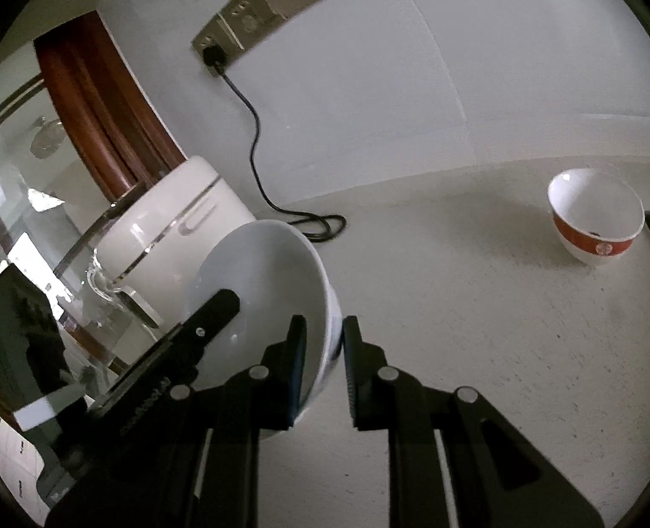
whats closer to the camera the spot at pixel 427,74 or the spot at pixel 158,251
the spot at pixel 427,74
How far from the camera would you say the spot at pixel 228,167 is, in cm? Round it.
47 cm
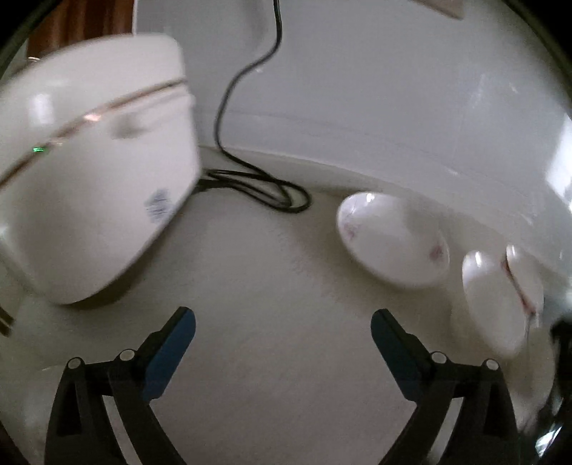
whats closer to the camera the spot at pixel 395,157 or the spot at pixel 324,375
the spot at pixel 324,375
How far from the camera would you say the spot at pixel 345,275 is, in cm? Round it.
22 cm
